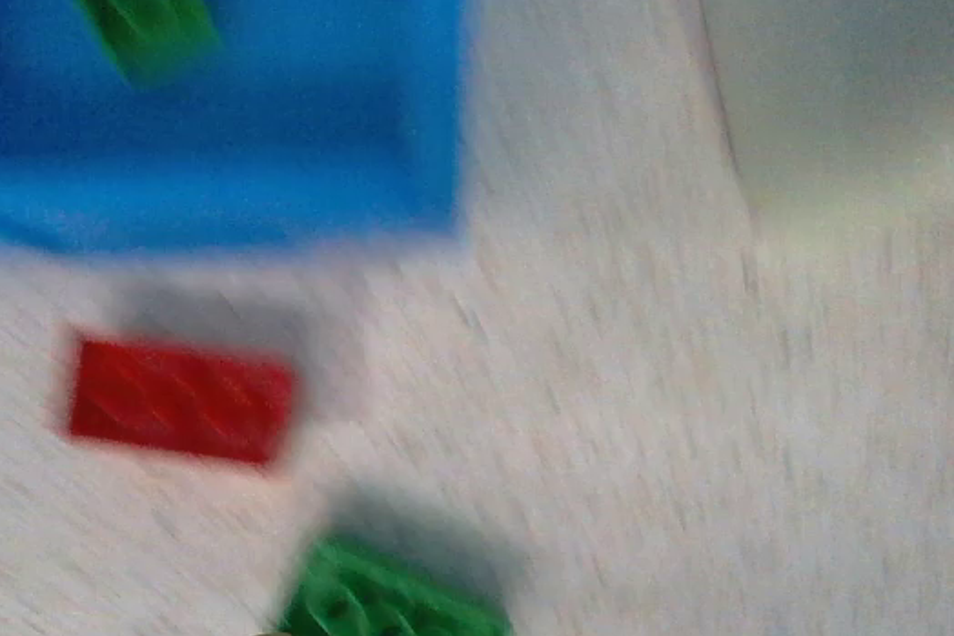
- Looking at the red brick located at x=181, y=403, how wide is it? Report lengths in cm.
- 3.0 cm.
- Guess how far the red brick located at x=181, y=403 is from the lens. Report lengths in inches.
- 7.9 in.
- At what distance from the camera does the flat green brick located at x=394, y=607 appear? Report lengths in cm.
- 20.4 cm.
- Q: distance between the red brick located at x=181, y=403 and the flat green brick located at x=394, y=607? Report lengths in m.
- 0.084 m.
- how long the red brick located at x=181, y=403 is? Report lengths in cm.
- 6.4 cm.
